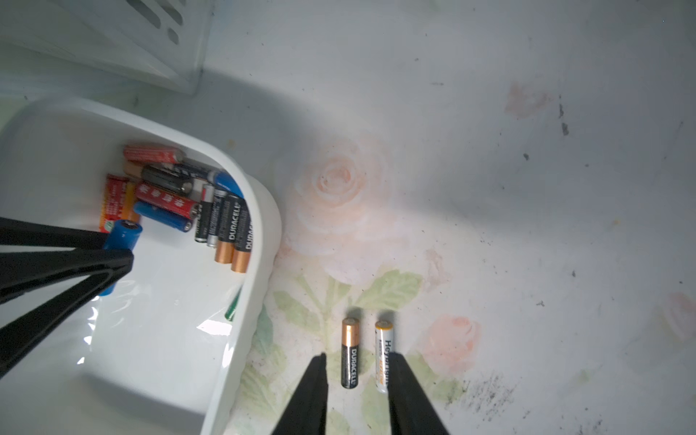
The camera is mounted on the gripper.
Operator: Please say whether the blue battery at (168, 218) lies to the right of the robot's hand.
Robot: no
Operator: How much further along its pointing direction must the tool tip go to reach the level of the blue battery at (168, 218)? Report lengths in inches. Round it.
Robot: approx. 4 in
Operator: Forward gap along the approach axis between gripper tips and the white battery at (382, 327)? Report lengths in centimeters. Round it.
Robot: approx. 7 cm
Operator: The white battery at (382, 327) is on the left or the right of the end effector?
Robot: right
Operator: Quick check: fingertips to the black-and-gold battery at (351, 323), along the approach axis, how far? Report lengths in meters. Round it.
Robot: approx. 0.07 m
